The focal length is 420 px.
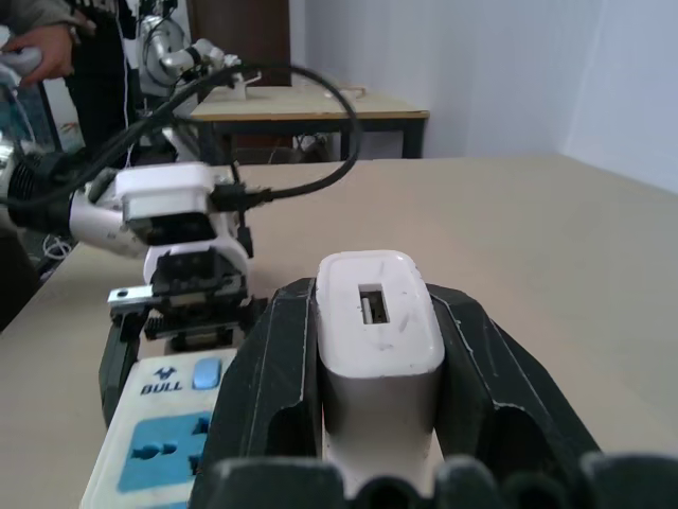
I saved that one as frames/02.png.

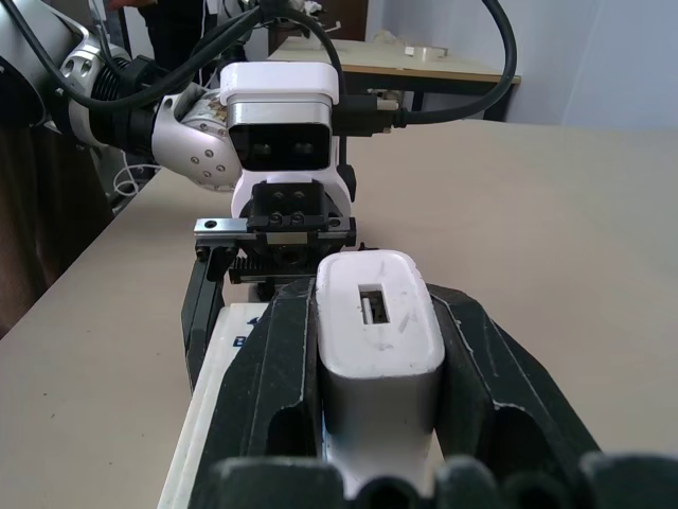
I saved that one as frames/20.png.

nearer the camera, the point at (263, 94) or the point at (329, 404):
point at (329, 404)
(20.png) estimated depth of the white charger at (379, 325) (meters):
0.08
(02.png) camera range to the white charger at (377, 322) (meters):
0.08
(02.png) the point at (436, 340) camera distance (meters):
0.07
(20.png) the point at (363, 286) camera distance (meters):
0.08
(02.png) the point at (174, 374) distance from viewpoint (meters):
0.20
